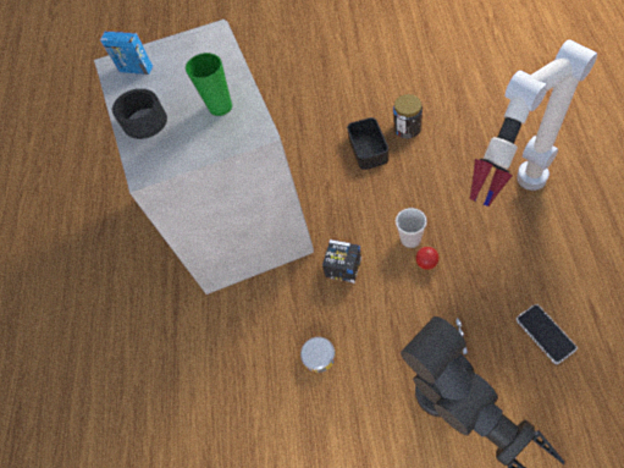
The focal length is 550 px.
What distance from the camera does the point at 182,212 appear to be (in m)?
1.23

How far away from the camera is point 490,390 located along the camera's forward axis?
1.08 m

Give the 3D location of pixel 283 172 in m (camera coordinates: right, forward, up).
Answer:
(-0.059, 1.241, 0.133)

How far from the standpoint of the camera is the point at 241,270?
1491mm

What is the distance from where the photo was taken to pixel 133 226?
168.2cm

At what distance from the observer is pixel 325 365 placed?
133.0 centimetres

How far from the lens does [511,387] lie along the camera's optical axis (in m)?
1.26

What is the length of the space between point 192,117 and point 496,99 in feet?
3.32

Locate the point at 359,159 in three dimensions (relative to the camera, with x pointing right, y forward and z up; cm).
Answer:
(14.4, 163.9, 21.9)

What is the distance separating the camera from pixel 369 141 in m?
1.72

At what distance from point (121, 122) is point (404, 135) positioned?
2.772 ft

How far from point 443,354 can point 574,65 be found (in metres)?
0.72

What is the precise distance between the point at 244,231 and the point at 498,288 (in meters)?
0.67

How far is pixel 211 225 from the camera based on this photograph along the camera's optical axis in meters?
1.30

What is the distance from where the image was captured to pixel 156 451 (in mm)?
1319

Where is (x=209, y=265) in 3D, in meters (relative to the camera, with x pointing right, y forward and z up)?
(-0.256, 1.424, -0.083)
